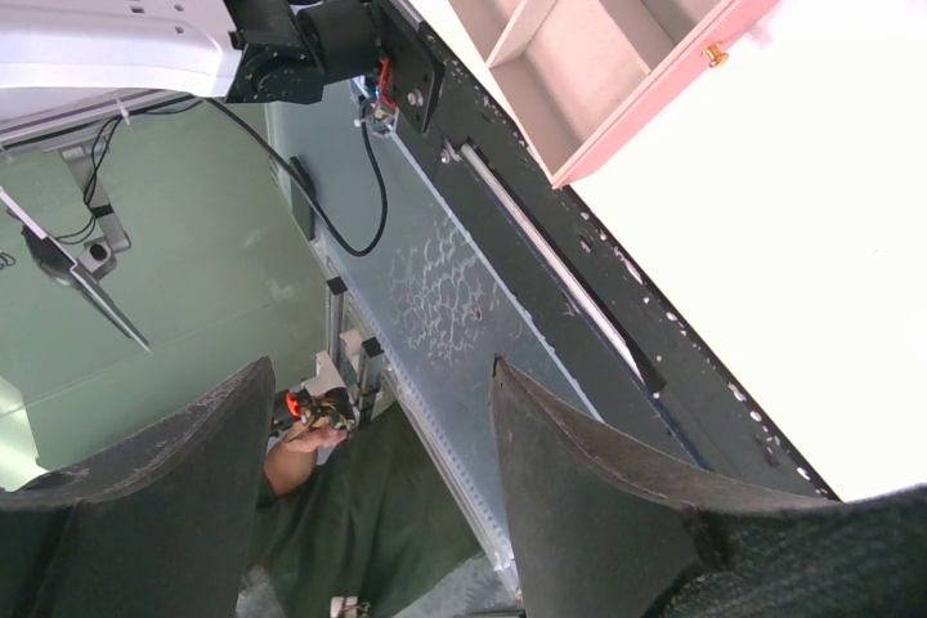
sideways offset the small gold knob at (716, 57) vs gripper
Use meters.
0.136 m to the right
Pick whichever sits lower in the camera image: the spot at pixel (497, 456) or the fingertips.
the spot at pixel (497, 456)
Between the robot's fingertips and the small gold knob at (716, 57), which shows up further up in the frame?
the small gold knob at (716, 57)
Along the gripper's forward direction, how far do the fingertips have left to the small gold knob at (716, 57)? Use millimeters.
139 mm
